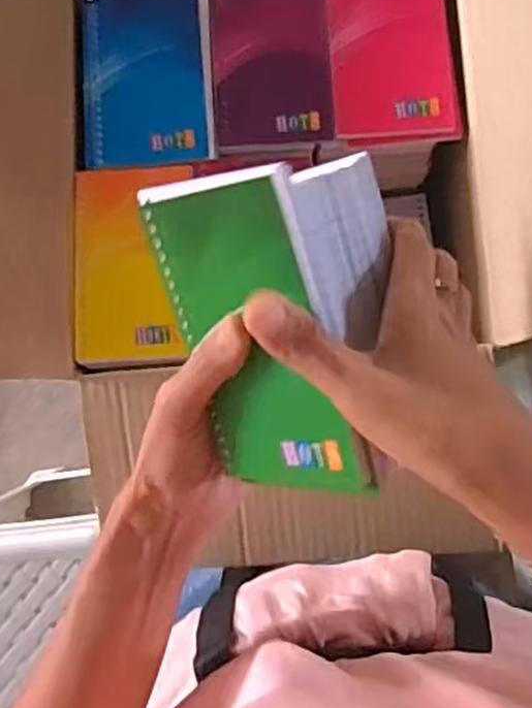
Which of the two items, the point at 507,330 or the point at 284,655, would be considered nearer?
the point at 284,655

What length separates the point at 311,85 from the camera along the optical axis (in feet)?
1.705

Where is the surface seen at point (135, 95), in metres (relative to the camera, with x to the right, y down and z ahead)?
(-0.089, -0.180, 0.527)

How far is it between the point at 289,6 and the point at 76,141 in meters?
0.176

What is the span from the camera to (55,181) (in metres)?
0.509

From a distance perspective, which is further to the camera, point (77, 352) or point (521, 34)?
point (77, 352)

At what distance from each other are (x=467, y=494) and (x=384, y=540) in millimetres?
258

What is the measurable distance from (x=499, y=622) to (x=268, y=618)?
0.423 ft

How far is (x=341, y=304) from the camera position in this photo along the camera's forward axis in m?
0.305

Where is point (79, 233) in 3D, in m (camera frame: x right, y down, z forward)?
(-0.126, -0.082, 0.521)

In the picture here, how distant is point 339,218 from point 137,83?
27.7 centimetres

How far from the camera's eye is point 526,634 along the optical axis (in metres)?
0.420

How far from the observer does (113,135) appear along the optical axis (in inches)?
20.77

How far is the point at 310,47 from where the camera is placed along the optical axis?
0.521 m

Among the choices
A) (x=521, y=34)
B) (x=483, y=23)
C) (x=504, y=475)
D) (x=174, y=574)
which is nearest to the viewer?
(x=504, y=475)

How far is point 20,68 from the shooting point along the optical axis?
1.614 ft

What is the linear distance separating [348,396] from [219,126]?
304 mm

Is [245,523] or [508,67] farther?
[245,523]

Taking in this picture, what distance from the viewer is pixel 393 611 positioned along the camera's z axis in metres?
0.408

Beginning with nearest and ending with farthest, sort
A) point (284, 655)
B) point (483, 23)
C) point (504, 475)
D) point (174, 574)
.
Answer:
point (504, 475)
point (284, 655)
point (174, 574)
point (483, 23)

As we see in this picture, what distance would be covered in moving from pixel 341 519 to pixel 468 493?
260 millimetres

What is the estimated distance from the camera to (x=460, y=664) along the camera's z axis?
1.193 feet

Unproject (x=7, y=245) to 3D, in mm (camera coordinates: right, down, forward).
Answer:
(-166, -71, 497)
